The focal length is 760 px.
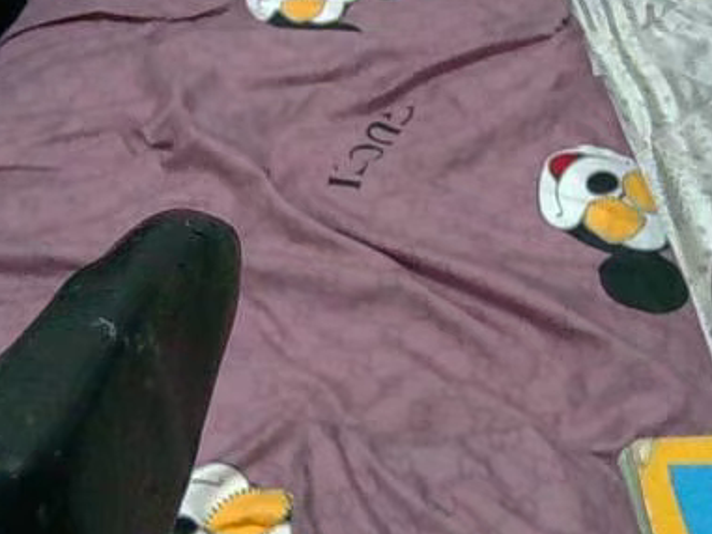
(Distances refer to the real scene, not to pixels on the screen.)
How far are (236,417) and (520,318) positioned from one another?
156 mm

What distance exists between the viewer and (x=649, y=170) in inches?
19.94

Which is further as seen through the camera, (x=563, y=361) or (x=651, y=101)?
(x=651, y=101)

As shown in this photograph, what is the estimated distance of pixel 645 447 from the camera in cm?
35.0

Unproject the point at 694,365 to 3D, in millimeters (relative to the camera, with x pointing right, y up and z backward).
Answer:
(179, -52, -390)

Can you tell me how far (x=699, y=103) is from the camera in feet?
1.794

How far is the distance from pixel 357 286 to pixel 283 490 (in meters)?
0.119

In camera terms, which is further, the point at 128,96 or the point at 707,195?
the point at 128,96

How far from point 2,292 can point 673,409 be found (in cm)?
37.3

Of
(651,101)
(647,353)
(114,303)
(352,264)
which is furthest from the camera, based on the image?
(651,101)

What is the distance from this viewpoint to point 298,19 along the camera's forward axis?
0.613 meters

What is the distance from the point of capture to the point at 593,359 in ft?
1.271

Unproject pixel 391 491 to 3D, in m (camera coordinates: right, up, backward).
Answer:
(0.016, -0.094, -0.327)

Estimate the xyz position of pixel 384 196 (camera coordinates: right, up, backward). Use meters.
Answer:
(0.018, 0.044, -0.473)

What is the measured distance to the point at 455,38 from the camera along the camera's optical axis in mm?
577

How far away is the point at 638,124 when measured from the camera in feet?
1.761

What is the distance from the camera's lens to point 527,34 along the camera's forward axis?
22.83 inches

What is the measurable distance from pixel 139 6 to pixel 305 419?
0.427 m

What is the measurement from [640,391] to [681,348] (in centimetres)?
4.3

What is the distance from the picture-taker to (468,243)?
446 mm

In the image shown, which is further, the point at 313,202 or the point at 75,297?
the point at 313,202

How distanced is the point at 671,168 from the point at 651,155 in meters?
0.018

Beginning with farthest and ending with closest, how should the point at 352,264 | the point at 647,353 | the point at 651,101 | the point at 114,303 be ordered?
1. the point at 651,101
2. the point at 352,264
3. the point at 647,353
4. the point at 114,303
